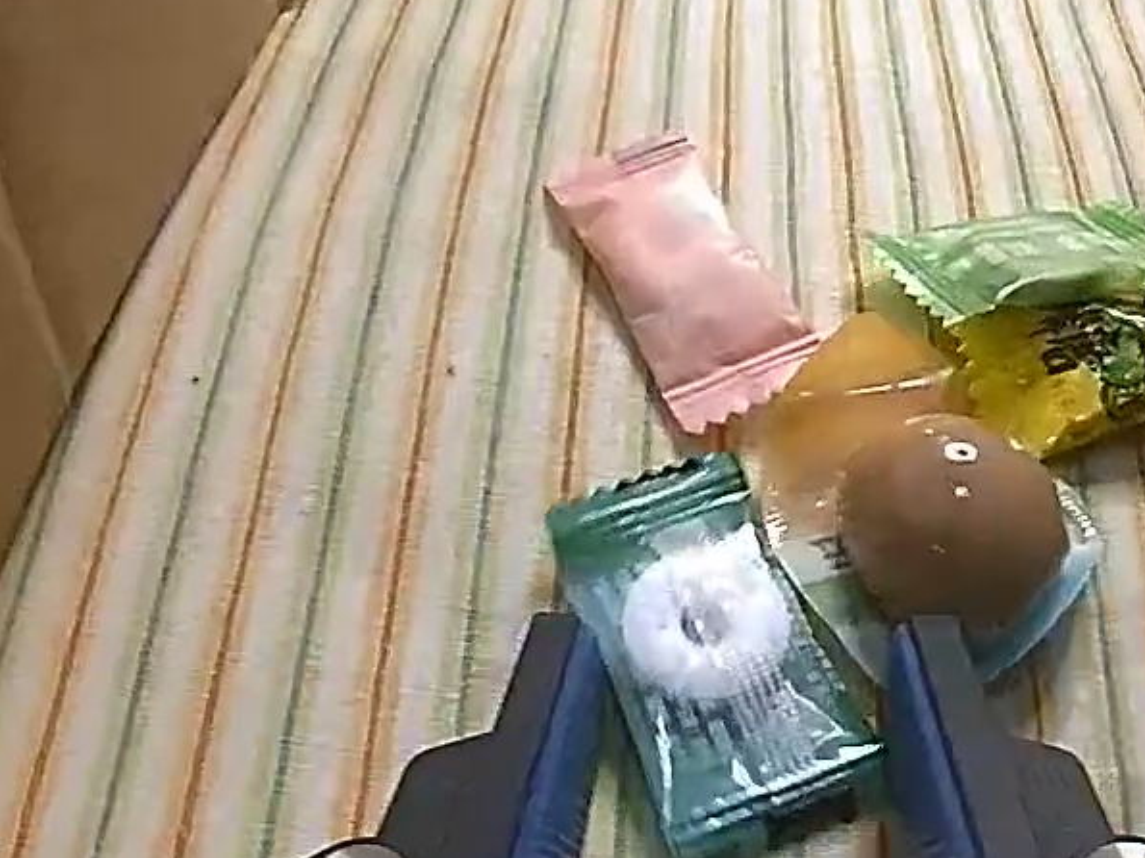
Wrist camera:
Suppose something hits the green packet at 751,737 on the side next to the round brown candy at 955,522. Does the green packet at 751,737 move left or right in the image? Left.
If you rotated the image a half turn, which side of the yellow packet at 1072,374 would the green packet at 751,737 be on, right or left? Right.
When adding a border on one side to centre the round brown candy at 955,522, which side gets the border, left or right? Right.
